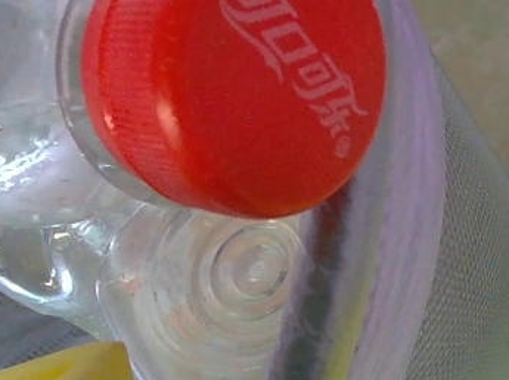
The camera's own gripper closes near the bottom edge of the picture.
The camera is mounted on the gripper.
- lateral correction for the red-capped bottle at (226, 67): 1.0 centimetres left
